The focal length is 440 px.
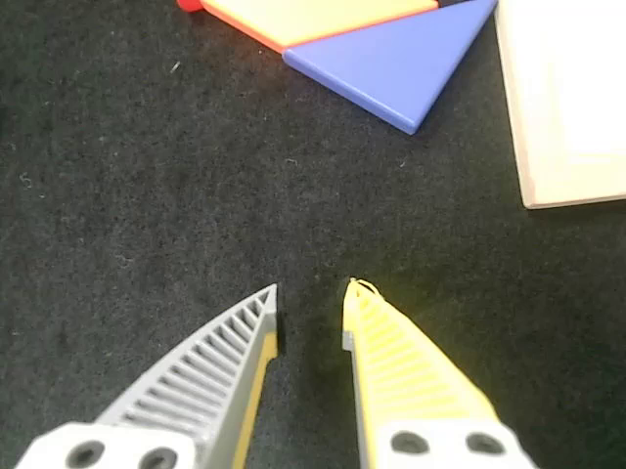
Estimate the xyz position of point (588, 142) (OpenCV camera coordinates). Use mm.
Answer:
(83, -25, 129)

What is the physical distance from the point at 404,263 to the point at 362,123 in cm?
4.5

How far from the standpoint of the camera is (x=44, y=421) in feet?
0.460

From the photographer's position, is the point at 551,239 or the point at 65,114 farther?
the point at 65,114

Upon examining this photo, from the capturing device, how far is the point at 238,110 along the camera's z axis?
5.63 inches

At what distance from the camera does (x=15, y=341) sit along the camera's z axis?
0.471 feet

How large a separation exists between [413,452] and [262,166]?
92 millimetres

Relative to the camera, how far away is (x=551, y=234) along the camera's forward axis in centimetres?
12.9

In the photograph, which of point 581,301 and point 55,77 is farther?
point 55,77

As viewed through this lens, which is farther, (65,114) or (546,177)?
(65,114)

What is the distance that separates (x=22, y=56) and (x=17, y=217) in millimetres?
56

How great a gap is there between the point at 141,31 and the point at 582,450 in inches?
7.28

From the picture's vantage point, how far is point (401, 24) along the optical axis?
0.134 metres

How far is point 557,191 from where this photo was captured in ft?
0.423

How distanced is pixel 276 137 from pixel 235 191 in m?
0.021

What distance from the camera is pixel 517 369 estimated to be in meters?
0.127

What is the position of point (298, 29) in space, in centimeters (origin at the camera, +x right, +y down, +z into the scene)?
(-0.1, -6.1, 13.6)

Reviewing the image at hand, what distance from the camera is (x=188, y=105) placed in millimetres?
145

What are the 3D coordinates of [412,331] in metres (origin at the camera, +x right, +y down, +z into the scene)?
(0.026, 0.024, 0.106)

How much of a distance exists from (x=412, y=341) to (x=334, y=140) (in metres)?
0.066

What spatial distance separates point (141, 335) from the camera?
0.457ft
